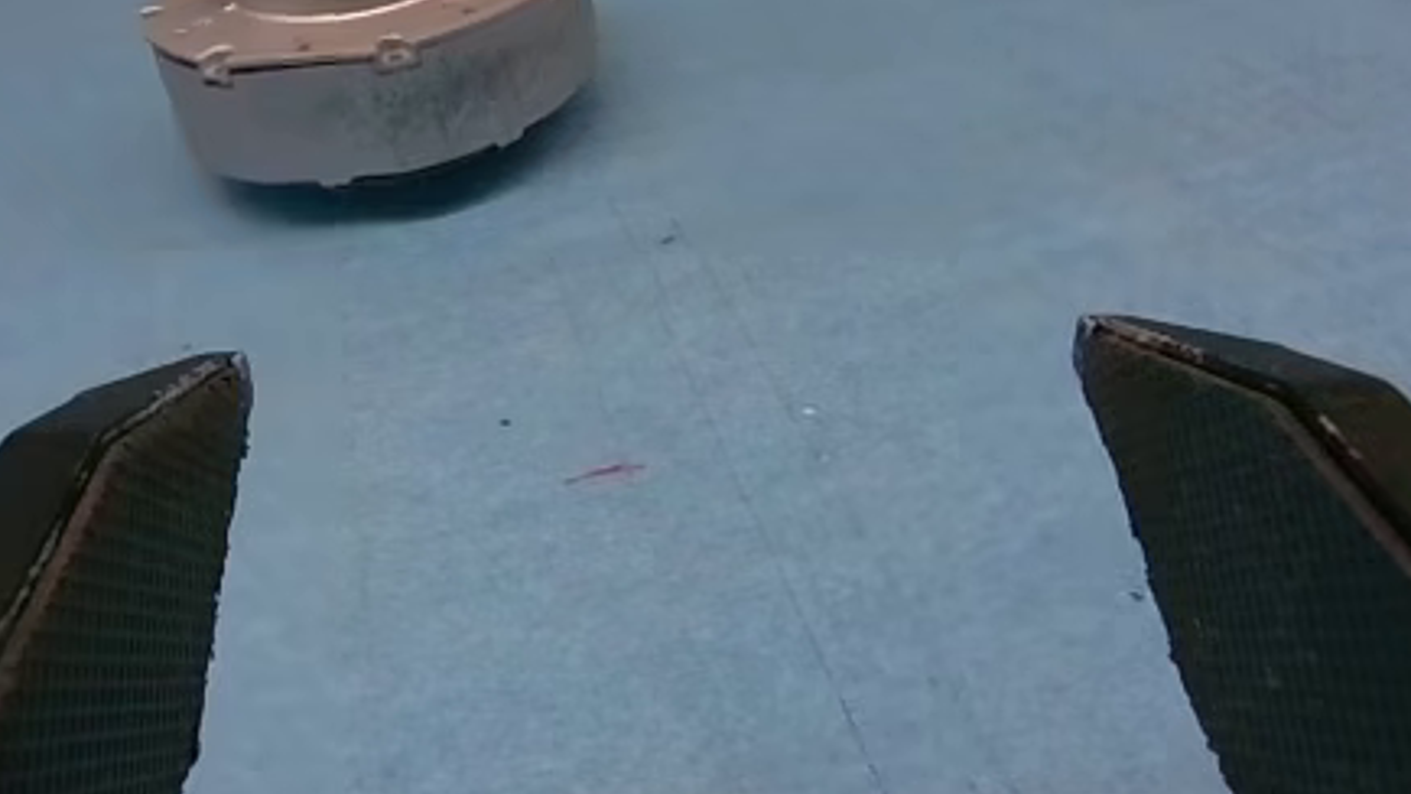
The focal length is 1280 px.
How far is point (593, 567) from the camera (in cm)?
16.7
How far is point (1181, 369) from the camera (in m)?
0.089
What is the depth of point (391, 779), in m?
0.144
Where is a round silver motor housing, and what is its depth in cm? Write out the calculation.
Location: (382, 34)
Edge pixels: (161, 72), (591, 0)
Apparent size = sqrt((591 - 161)^2 + (72 - 0)^2) = 436 px
Actual size ≈ 8.6 cm
Depth = focal length * actual size / apparent size = 1280 * 8.6 / 436 = 25.2 cm
